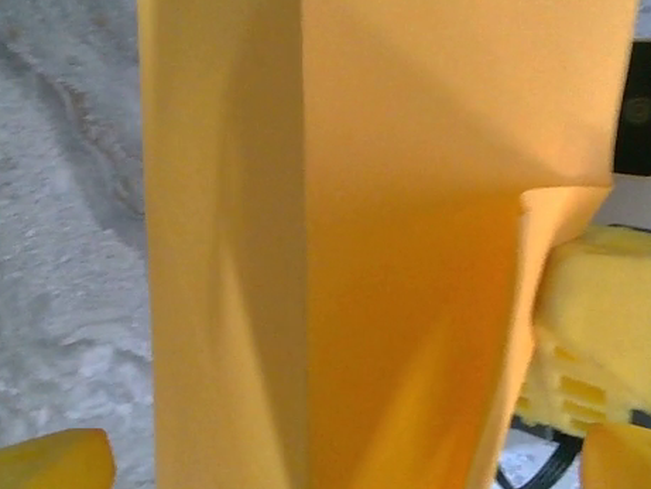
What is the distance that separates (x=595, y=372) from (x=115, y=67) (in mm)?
244

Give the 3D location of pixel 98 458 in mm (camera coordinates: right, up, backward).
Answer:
(-37, -34, -89)

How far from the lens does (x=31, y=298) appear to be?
0.770ft

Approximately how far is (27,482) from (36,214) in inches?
7.26

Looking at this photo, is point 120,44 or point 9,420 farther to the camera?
point 120,44

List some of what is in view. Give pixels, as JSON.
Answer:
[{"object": "paper", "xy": [415, 192]}]

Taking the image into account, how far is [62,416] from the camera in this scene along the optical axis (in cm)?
26.0

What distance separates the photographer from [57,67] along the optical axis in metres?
0.232

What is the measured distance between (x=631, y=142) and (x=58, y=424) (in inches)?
10.42

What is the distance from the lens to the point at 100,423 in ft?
0.940

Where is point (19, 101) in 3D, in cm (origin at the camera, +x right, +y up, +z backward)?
(-11.9, 5.6, -21.6)

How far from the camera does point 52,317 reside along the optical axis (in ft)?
0.811

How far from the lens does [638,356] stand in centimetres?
10.7

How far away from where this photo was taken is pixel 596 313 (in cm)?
10.6

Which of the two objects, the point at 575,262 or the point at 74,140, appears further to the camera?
the point at 74,140

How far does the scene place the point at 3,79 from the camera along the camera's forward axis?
0.686 ft

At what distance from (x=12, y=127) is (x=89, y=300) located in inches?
3.52

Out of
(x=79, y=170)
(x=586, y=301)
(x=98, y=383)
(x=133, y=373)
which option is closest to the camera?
(x=586, y=301)
